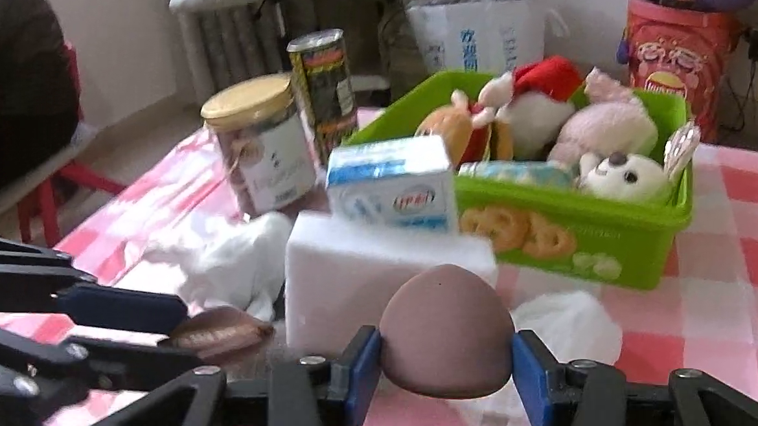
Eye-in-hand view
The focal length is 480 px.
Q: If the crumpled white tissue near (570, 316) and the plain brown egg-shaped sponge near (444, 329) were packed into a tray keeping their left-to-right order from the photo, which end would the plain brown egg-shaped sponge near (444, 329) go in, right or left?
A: left
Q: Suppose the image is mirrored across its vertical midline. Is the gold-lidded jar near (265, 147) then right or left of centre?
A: right
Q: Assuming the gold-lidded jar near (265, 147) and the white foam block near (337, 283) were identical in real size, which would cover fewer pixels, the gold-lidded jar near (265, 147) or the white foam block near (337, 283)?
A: the gold-lidded jar
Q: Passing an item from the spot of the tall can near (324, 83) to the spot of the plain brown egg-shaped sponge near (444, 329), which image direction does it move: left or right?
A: right
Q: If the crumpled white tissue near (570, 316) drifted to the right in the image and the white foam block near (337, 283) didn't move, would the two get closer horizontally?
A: no
